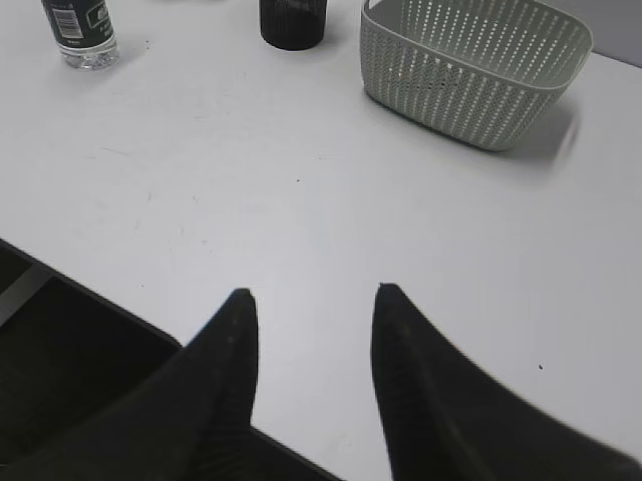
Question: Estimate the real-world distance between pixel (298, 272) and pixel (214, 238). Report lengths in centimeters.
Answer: Best guess: 7.6 cm.

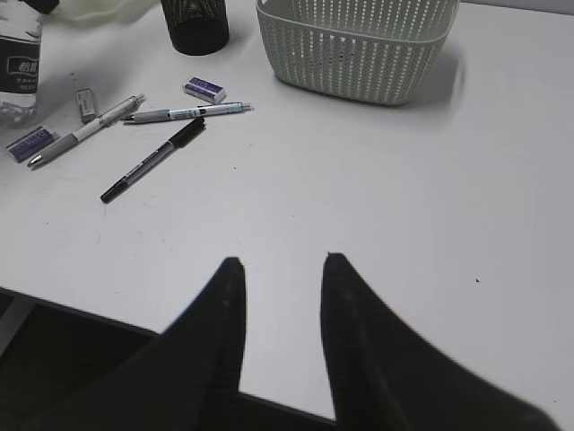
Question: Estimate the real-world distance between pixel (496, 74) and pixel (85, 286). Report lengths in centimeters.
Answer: Best guess: 49.5 cm.

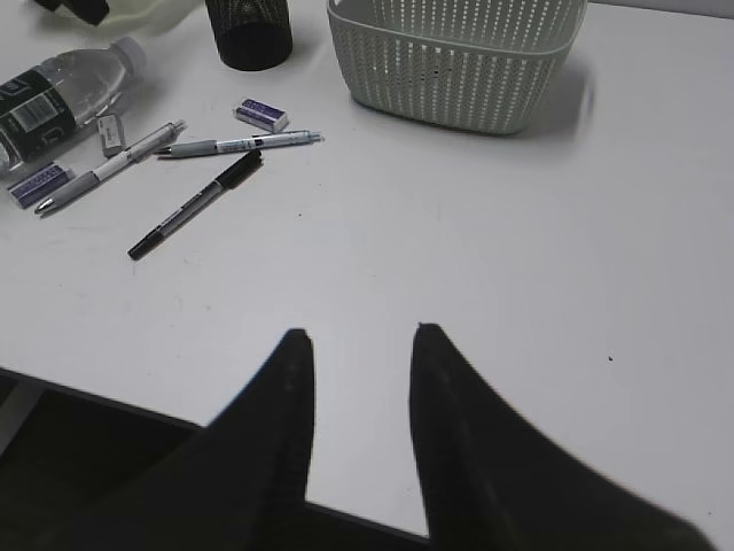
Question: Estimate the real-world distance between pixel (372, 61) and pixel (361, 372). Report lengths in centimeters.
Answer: Best guess: 26.1 cm.

